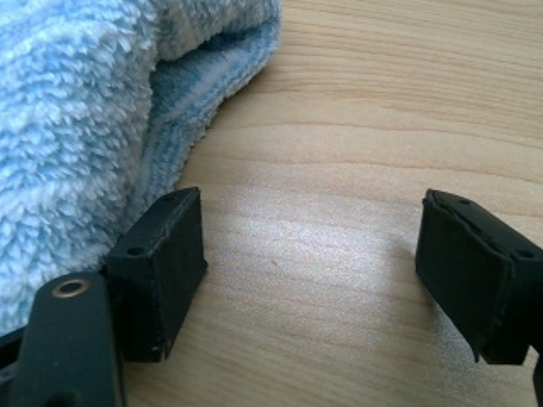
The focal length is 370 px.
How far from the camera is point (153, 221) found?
0.07m

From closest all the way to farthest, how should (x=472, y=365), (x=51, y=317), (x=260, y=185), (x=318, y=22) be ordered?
(x=51, y=317) → (x=472, y=365) → (x=260, y=185) → (x=318, y=22)

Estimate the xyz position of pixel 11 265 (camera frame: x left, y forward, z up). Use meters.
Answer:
(0.046, 0.066, -0.011)

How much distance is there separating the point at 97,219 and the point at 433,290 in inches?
3.04

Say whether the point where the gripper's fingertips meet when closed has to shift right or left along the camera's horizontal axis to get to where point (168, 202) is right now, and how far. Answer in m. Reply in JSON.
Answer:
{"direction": "left", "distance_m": 0.035}

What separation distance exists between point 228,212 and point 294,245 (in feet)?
0.07

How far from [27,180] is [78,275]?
0.03 metres

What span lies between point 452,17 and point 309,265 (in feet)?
0.43

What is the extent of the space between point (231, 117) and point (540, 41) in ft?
0.44

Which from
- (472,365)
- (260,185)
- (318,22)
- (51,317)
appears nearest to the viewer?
(51,317)

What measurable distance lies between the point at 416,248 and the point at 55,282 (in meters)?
0.08

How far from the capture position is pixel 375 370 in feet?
0.30

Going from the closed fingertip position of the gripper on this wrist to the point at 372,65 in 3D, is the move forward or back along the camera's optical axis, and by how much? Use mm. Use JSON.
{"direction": "forward", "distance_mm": 33}

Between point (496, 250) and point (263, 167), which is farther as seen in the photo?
point (263, 167)

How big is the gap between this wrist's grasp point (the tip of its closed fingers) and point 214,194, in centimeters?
3.2

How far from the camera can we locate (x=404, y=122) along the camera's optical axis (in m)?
0.13

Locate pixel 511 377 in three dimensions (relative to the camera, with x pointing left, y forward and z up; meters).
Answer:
(-0.060, 0.091, -0.044)

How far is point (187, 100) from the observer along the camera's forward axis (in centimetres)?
12.0

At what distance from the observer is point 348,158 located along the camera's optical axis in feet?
0.41

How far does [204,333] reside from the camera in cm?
9.7

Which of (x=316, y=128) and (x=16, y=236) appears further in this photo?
(x=316, y=128)

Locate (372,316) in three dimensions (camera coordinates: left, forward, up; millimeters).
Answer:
(-27, 99, -30)

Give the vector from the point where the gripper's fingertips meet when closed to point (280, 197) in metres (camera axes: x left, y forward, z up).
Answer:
(0.009, 0.004, 0.008)

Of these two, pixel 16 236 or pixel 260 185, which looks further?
pixel 260 185

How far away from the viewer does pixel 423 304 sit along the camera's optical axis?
0.10 metres

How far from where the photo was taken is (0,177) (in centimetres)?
7.4

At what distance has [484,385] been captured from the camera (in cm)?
9.0
